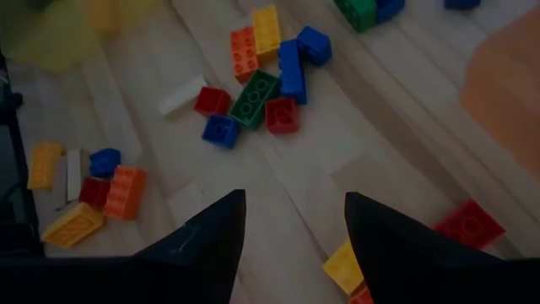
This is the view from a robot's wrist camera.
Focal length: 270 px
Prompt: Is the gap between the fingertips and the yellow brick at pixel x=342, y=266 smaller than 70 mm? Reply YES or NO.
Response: NO

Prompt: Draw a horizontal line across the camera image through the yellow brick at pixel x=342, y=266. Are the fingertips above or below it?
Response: The fingertips appear above the yellow brick at pixel x=342, y=266 in the camera image.

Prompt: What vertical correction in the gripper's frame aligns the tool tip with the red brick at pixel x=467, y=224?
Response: In the end effector's frame, the vertical correction needed to align with the red brick at pixel x=467, y=224 is 7.6 cm down.

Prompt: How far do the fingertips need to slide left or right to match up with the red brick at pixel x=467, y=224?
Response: 14.9 cm right to line up with the red brick at pixel x=467, y=224.

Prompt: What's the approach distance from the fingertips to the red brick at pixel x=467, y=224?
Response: Something like 9.2 cm.

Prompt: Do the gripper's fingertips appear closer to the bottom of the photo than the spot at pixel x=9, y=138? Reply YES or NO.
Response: YES.

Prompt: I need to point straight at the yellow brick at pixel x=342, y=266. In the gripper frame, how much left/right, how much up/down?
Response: The sideways and vertical offset from the gripper's axis to the yellow brick at pixel x=342, y=266 is 5.1 cm right and 12.3 cm down.

